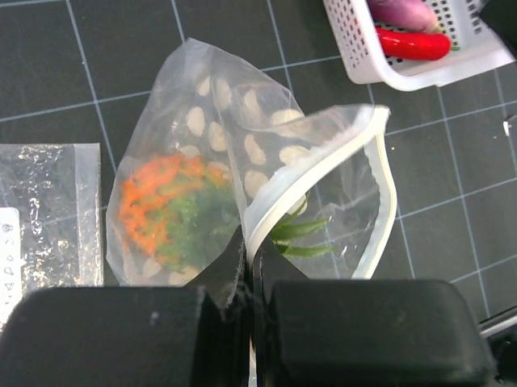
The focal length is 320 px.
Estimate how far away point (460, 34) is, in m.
0.424
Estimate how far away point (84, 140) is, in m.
0.321
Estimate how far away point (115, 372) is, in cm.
2.9
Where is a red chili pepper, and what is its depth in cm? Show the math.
Location: (418, 46)
Edge pixels: (411, 58), (414, 33)
Apparent size = √((414 − 411)² + (58 − 33)²) = 25 px
Physical size ≈ 2.8 cm
Distance = focal length × physical size / apparent size = 320 × 2.8 / 25 = 35.8 cm
